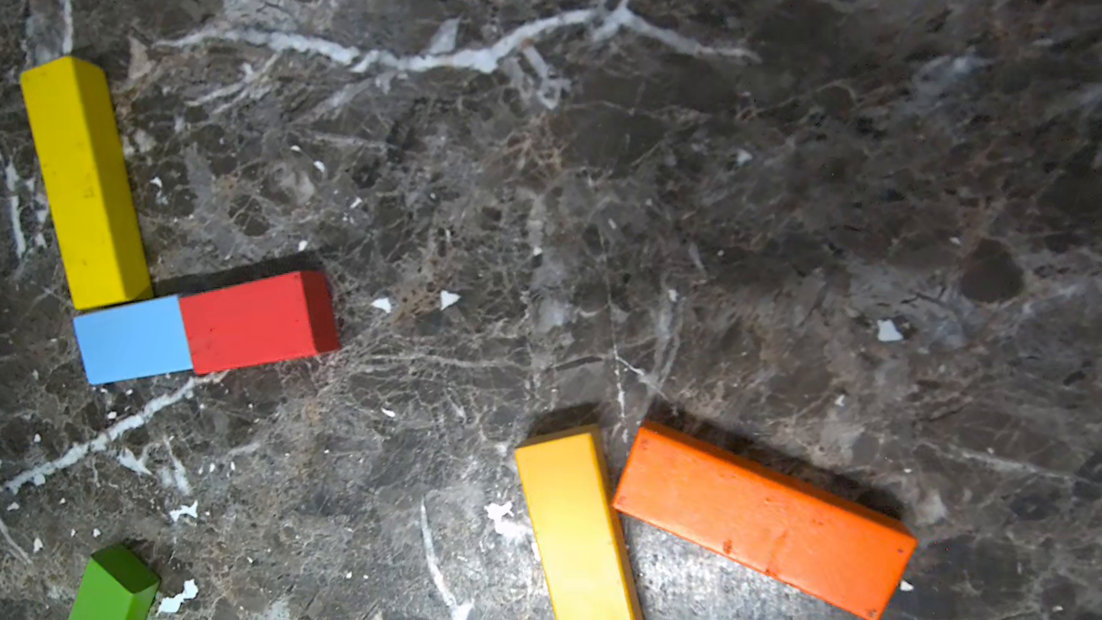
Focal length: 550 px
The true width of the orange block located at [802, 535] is 3.0 cm.
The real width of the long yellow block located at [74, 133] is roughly 3.3 cm.
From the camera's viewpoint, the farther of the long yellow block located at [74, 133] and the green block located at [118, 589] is the green block.
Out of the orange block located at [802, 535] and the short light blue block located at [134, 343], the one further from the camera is the short light blue block.
